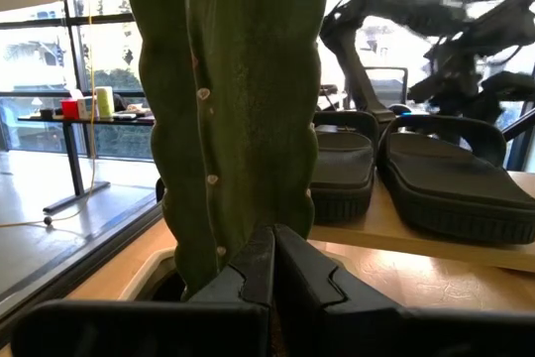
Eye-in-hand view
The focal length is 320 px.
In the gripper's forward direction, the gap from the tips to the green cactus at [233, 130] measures 0.4 in.
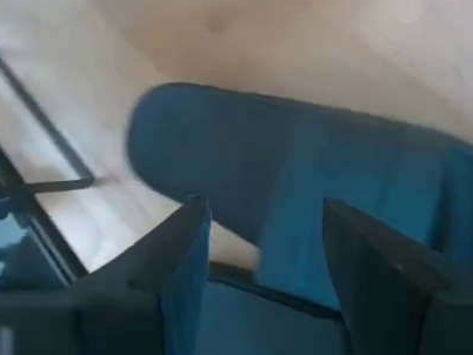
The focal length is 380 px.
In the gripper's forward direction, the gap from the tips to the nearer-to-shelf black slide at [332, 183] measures 2.9 in.
